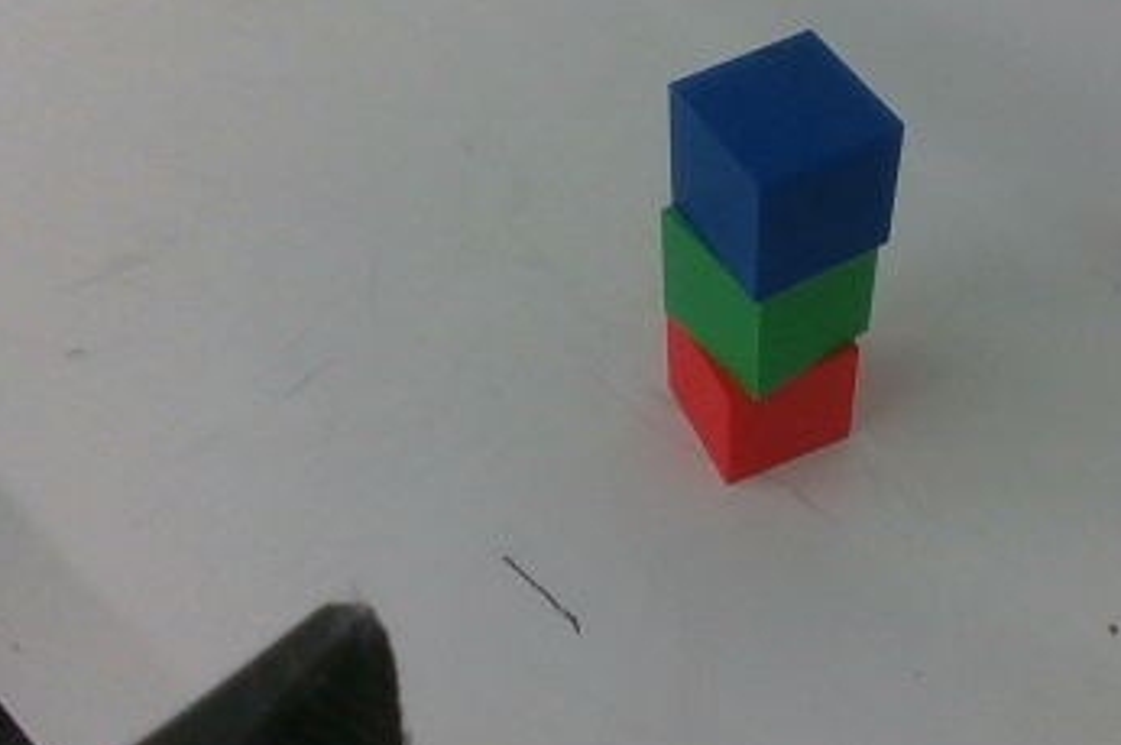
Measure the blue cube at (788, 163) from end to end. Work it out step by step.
Physical size: about 6.7 cm
Opposite edges: (740, 56), (835, 265)
Size in the image = sqrt((835 - 740)^2 + (265 - 56)^2) = 230 px
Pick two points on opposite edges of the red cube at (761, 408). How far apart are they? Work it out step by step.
Physical size: about 6.1 cm
Opposite edges: (678, 398), (849, 420)
Size in the image = sqrt((849 - 678)^2 + (420 - 398)^2) = 172 px
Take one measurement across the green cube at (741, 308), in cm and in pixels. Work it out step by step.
Physical size: about 6.4 cm
Opposite edges: (666, 292), (859, 333)
Size in the image = sqrt((859 - 666)^2 + (333 - 292)^2) = 197 px
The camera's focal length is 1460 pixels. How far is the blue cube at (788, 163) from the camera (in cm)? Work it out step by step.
Depth = focal length * physical size / size in the image = 1460 * 6.7 / 230 = 42.5 cm
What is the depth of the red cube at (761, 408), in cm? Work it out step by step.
Depth = focal length * physical size / size in the image = 1460 * 6.1 / 172 = 51.8 cm
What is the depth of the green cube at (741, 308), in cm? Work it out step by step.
Depth = focal length * physical size / size in the image = 1460 * 6.4 / 197 = 47.4 cm
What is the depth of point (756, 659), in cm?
47.4
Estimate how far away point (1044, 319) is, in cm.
57.1
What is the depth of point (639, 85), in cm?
64.3
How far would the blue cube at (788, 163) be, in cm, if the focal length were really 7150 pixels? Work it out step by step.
Depth = focal length * physical size / size in the image = 7150 * 6.7 / 230 = 208.3 cm
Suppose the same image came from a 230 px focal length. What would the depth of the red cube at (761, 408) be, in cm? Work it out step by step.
Depth = focal length * physical size / size in the image = 230 * 6.1 / 172 = 8.2 cm
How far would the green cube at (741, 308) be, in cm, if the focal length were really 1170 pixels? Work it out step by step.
Depth = focal length * physical size / size in the image = 1170 * 6.4 / 197 = 38.0 cm
